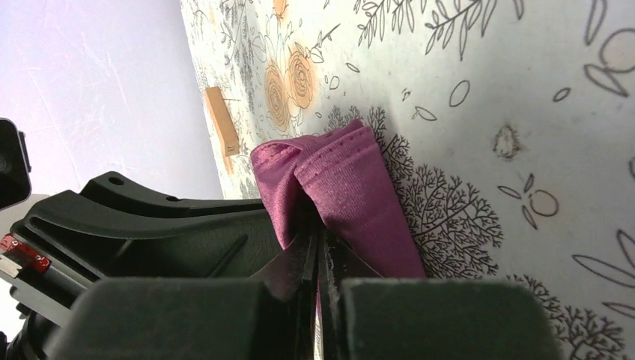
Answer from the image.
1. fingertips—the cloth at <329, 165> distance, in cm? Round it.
5 centimeters
